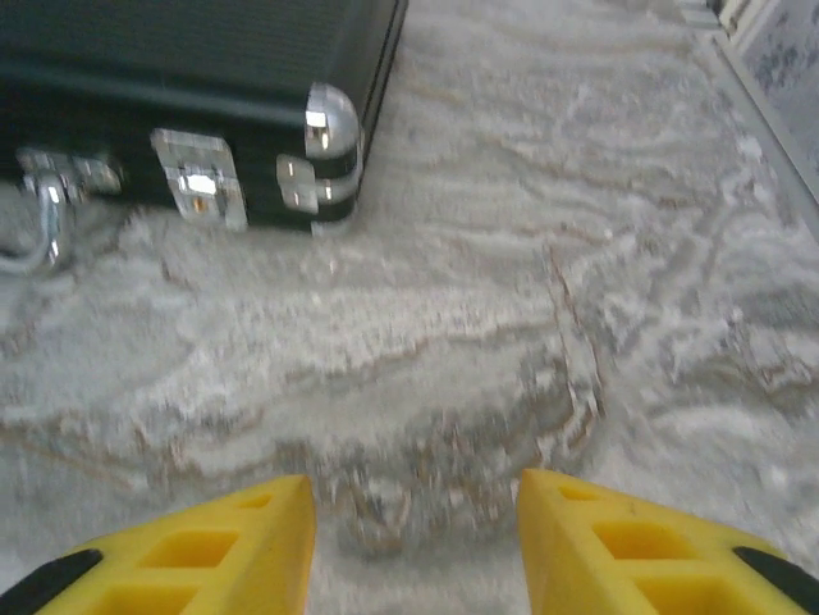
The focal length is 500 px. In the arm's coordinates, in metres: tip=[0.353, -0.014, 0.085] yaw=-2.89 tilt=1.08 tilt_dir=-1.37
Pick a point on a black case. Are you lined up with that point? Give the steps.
Black case: at (192, 105)
Where the gripper would land if lowered straight down: (396, 562)
Offset right in the picture ~ -0.070 m
Offset up in the picture ~ 0.119 m
Picture right, in the arm's axes = (cos(yaw), sin(yaw)) = (cos(-2.89), sin(-2.89)) = (-0.969, -0.249)
Picture up, in the arm's axes = (-sin(yaw), cos(yaw)) = (0.249, -0.969)
Move = offset right * picture right + offset up * picture up = -0.070 * (-0.969, -0.249) + 0.119 * (0.249, -0.969) = (0.097, -0.098) m
Goal = tip + move = (0.353, -0.014) + (0.097, -0.098) = (0.450, -0.112) m
Distance to move = sqrt(0.097**2 + (-0.098)**2) = 0.138 m
Lined up (within 0.02 m)? 0.138 >= 0.02, so no
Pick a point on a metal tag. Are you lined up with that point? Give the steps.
Metal tag: at (197, 160)
Where the gripper would land if lowered straight down: (396, 562)
Offset right in the picture ~ -0.071 m
Offset up in the picture ~ 0.114 m
Picture right, in the arm's axes = (cos(yaw), sin(yaw)) = (cos(-2.89), sin(-2.89)) = (-0.969, -0.249)
Picture up, in the arm's axes = (-sin(yaw), cos(yaw)) = (0.249, -0.969)
Move = offset right * picture right + offset up * picture up = -0.071 * (-0.969, -0.249) + 0.114 * (0.249, -0.969) = (0.097, -0.093) m
Goal = tip + move = (0.353, -0.014) + (0.097, -0.093) = (0.450, -0.107) m
Distance to move = sqrt(0.097**2 + (-0.093)**2) = 0.134 m
Lined up (within 0.02 m)? 0.134 >= 0.02, so no
